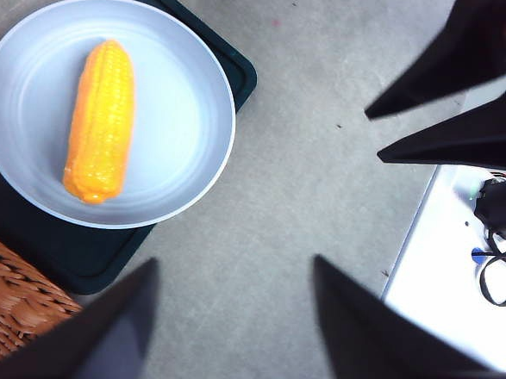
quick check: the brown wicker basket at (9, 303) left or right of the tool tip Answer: left
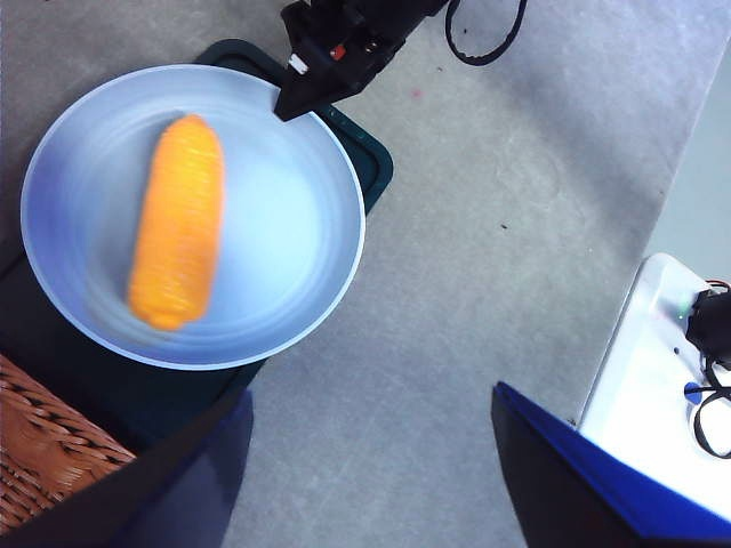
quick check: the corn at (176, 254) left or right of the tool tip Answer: left
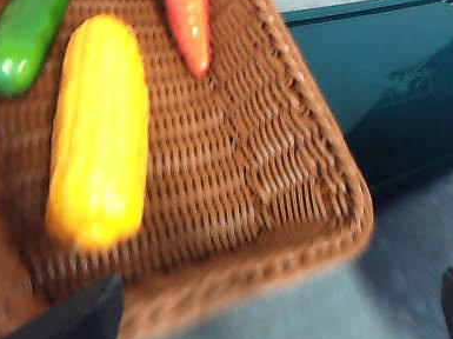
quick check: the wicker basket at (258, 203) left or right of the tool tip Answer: left
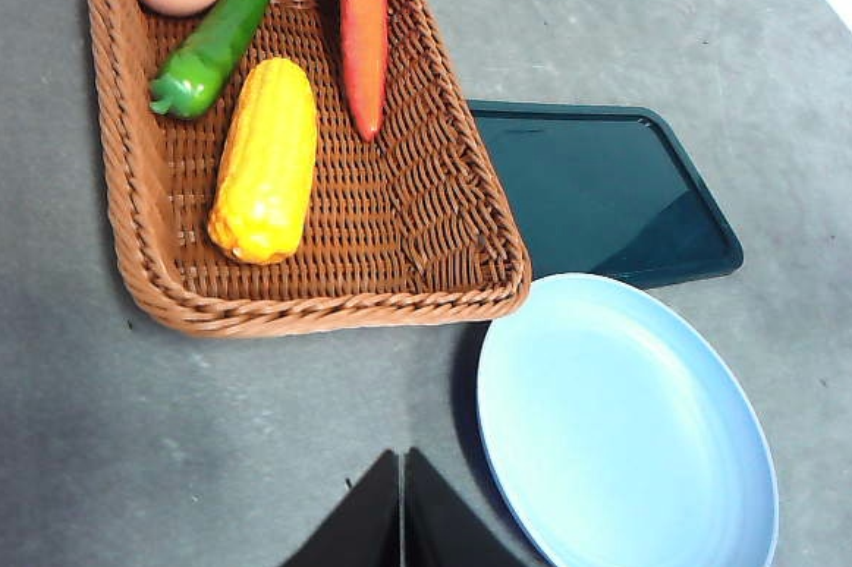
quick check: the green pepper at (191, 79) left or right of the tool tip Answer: left
